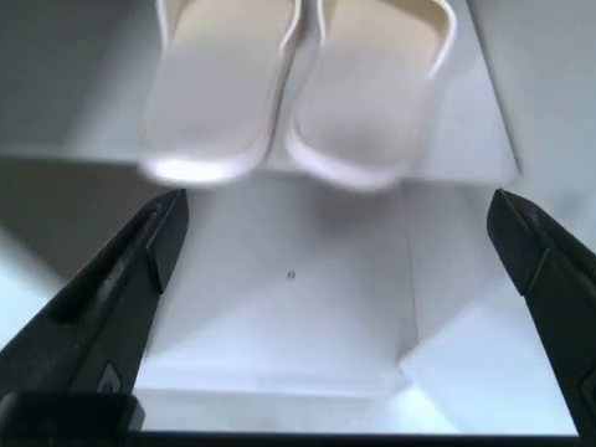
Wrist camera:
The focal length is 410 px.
Prompt: Which is at less depth: the spot at <332, 272> or the spot at <457, 72>? Return JSON.
Response: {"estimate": "spot at <457, 72>"}

Prompt: Please report the distance between the lens and the spot at <466, 108>. Give it in inches. Return JSON.
Response: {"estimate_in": 11.1}

Prompt: What's the distance from my viewpoint to the spot at <211, 215>, in inches? Return JSON.
Response: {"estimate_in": 21.4}

Prompt: Seen from the camera, which is farther off, the spot at <510, 54> or the spot at <247, 330>? Return JSON.
Response: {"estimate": "spot at <247, 330>"}

Prompt: How far into the scene is the spot at <297, 25>, counting from the camera, in inches? Return JSON.
Response: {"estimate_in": 11.2}

